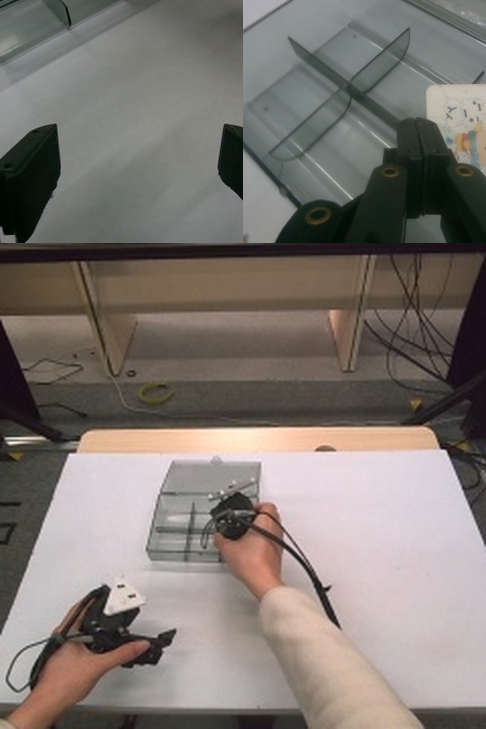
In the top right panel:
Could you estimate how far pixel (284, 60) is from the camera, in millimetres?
187 mm
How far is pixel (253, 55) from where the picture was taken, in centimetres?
19 cm
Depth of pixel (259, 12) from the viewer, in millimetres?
218 mm
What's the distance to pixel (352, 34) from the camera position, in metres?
0.19 m
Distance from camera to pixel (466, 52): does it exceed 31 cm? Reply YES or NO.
NO
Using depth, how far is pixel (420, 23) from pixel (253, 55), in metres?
0.14 m
